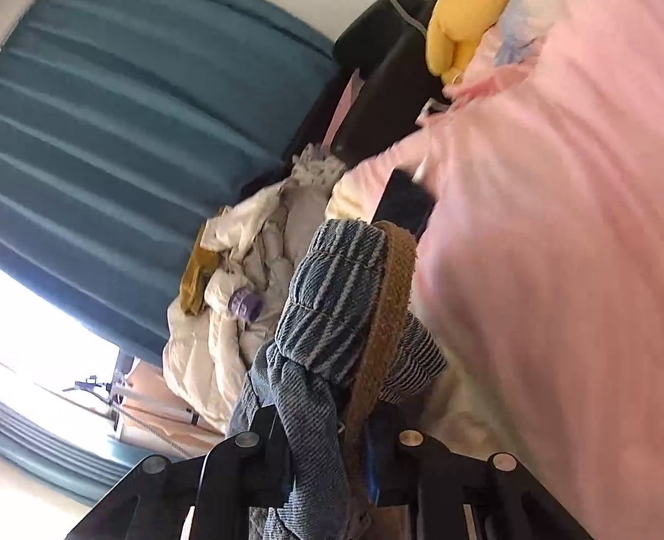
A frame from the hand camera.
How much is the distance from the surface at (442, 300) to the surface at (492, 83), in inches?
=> 13 inches
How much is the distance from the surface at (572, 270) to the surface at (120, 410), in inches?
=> 58 inches
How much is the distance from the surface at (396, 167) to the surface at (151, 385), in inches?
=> 56 inches
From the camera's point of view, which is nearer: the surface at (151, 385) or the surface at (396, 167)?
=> the surface at (396, 167)
